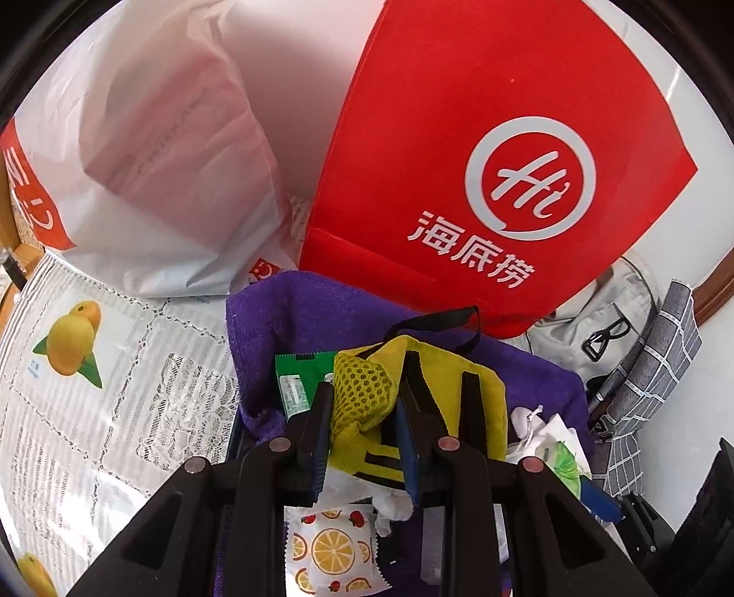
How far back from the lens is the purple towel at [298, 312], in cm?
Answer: 18.2 cm
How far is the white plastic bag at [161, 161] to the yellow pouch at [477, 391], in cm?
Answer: 19.1 cm
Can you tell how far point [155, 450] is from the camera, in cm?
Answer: 12.7 cm
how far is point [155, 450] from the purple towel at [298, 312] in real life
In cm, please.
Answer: 13.5 cm
